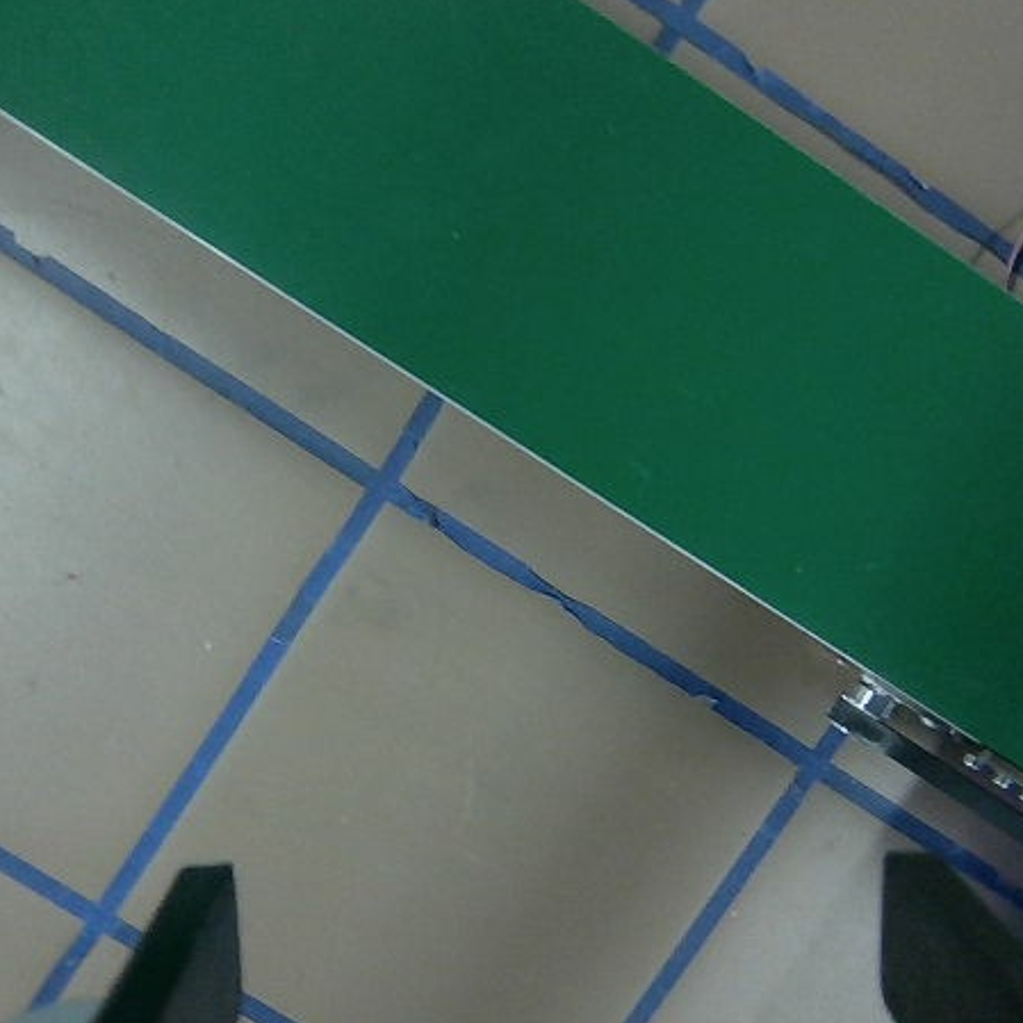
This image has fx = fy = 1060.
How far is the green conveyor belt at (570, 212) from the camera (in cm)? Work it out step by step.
Real span ≈ 14.8 cm
Endpoints: (451, 397), (667, 64)
Span in the image = √((667 - 451)² + (397 - 64)²) = 397 px
Depth = focal length · real span / span in the image = 1060 · 14.8 / 397 = 39.5 cm
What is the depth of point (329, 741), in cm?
48.1
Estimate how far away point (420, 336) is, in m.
0.396
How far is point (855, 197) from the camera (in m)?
0.400
